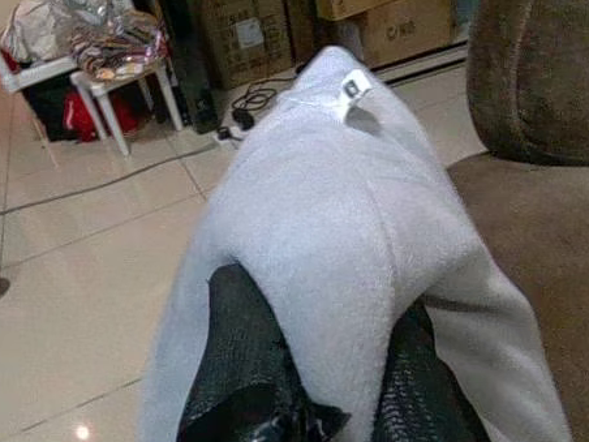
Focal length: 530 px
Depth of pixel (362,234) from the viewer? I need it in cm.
6.6
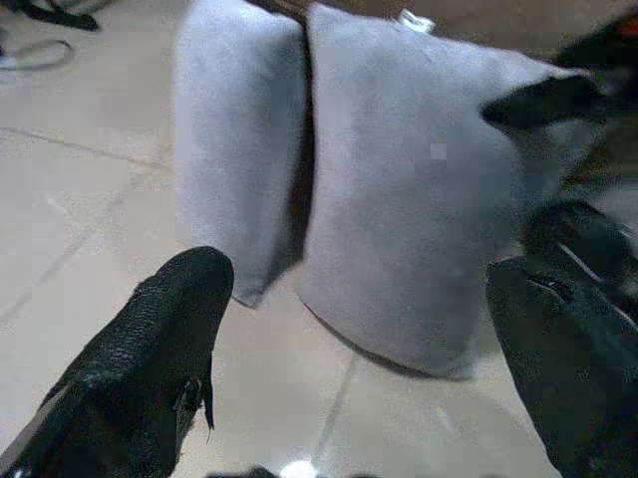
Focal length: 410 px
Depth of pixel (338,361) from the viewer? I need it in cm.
60.5
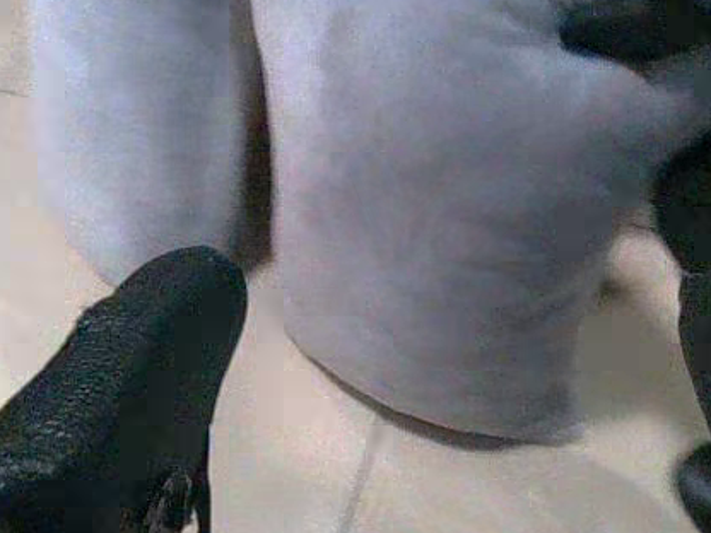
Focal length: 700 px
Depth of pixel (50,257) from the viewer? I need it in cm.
69.4
